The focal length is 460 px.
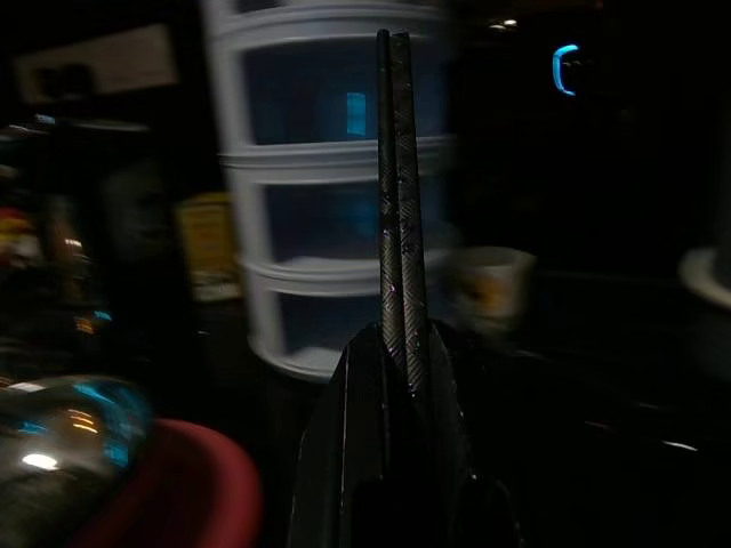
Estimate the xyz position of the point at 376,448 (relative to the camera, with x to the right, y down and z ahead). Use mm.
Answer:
(2, 27, 67)

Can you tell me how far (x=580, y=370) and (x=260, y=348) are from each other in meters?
0.305

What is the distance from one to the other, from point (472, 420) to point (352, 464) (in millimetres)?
19

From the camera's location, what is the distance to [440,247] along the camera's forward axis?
44.1cm

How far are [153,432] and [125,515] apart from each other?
0.162ft

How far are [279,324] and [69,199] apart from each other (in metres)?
0.290

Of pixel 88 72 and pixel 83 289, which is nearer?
pixel 83 289

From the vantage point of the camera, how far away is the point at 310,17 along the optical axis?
347mm

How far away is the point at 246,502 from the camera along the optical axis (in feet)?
0.900

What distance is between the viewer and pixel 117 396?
0.290 meters

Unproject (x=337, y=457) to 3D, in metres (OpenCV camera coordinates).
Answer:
(-0.004, 0.029, 0.067)

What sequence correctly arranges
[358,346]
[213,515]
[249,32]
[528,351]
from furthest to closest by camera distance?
1. [528,351]
2. [249,32]
3. [213,515]
4. [358,346]

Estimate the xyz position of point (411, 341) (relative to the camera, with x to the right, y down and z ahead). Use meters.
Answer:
(0.010, 0.016, 0.092)

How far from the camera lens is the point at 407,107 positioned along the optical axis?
0.127m

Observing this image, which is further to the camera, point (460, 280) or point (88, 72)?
point (88, 72)

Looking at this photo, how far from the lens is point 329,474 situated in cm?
6.5

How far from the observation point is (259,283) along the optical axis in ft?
1.421

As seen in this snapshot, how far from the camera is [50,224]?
0.524m

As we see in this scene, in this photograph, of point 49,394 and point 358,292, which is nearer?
point 49,394

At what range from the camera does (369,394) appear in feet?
0.251

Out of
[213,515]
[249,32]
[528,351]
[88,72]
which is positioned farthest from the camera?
[88,72]

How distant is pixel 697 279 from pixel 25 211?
688mm
